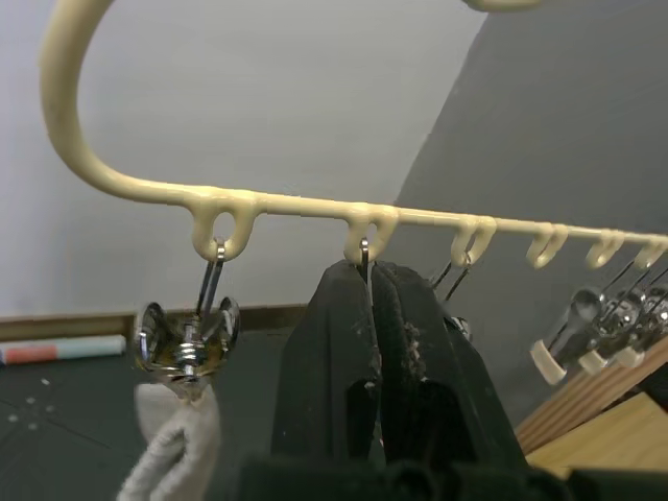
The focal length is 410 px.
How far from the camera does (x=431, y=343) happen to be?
0.221 ft

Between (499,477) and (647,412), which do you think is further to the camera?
(647,412)

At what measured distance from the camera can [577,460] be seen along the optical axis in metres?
0.367

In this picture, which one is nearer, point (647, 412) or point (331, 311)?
point (331, 311)

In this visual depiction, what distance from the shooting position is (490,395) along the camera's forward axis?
64 millimetres

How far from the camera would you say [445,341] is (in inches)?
2.70

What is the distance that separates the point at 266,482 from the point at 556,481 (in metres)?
0.039

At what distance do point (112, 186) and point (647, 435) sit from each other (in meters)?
0.545

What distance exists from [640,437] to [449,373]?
0.493 metres

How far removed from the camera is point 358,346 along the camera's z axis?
6.4 centimetres

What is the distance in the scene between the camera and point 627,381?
0.477m

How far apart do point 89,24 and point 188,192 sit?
0.035m

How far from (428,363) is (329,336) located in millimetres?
16

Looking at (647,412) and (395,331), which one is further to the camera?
(647,412)

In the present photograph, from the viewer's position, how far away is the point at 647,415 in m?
0.447

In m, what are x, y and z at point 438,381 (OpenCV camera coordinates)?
(0.015, 0.019, 0.061)

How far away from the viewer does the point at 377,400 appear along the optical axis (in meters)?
0.060

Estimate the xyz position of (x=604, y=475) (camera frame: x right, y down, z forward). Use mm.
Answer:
(37, 31, 56)

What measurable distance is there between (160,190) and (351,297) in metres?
0.047

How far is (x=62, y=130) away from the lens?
0.264ft

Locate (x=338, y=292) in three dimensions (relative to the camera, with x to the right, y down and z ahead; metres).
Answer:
(0.001, 0.008, 0.077)
